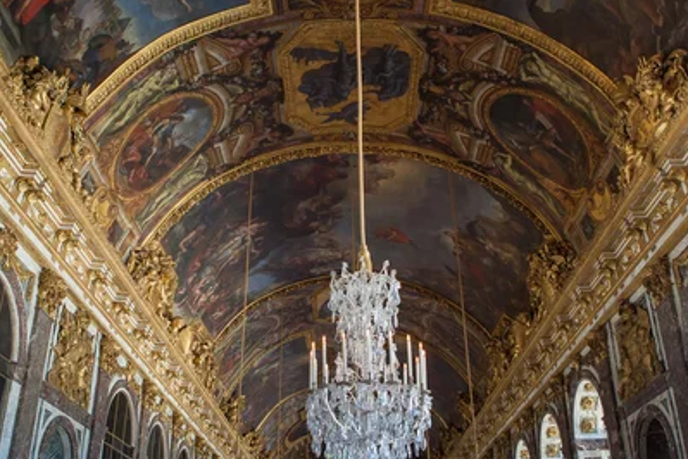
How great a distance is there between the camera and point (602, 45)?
9982 millimetres

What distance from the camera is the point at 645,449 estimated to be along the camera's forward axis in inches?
387

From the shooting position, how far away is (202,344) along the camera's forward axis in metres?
18.5

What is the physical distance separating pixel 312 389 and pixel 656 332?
527 cm

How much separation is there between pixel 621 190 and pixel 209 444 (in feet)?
46.0

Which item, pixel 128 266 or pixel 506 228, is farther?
pixel 506 228

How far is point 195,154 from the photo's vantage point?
1340cm

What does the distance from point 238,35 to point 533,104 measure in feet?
16.6

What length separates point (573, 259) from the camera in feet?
44.1

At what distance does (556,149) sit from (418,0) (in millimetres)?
3654

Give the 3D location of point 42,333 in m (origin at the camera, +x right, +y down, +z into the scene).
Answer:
(-3.93, 1.36, 9.31)

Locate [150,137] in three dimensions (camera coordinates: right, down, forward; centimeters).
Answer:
(-329, -157, 1216)

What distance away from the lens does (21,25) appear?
8.67 m

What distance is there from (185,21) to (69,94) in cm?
206

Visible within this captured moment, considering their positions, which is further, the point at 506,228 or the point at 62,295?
the point at 506,228

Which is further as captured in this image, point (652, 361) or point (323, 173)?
point (323, 173)

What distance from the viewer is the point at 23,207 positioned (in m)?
8.95

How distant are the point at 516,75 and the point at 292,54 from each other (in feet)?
12.5

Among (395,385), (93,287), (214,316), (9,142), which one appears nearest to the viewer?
(395,385)

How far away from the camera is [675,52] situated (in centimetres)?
866

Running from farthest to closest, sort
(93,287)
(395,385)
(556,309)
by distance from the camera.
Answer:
(556,309)
(93,287)
(395,385)

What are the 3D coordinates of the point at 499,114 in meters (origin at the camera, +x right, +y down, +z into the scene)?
(2.80, -2.07, 12.76)

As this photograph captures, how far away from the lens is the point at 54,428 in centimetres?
950
